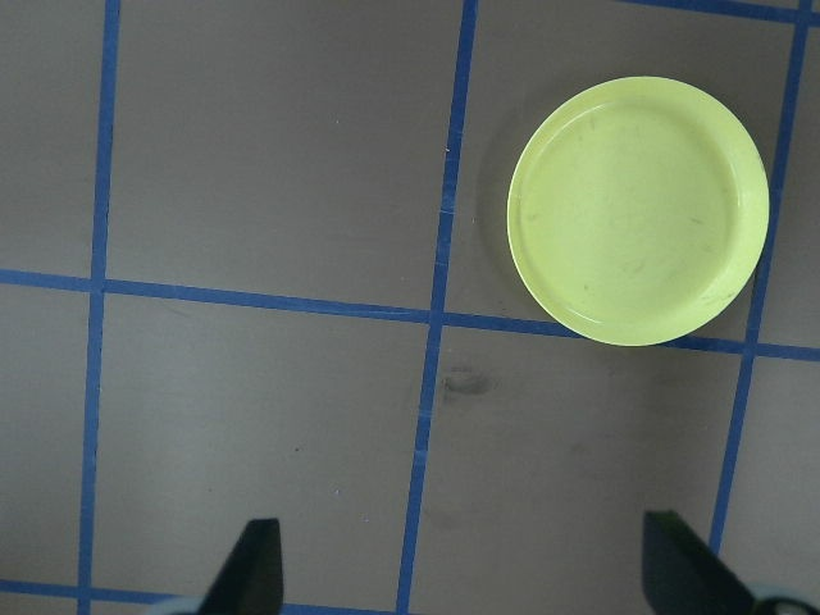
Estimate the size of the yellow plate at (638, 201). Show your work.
Real size ≈ 18.3 cm
Opposite edges: (542, 305), (733, 115)
Size in the image = √((733 − 542)² + (305 − 115)²) = 269 px
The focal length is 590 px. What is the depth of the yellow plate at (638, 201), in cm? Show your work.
Distance from the camera = focal length × real size / size in the image = 590 × 18.3 / 269 = 40.1 cm
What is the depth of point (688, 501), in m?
0.460
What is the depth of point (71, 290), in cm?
42.3
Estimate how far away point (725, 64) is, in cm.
41.9
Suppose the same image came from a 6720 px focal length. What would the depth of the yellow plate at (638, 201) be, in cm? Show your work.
Distance from the camera = focal length × real size / size in the image = 6720 × 18.3 / 269 = 457.2 cm
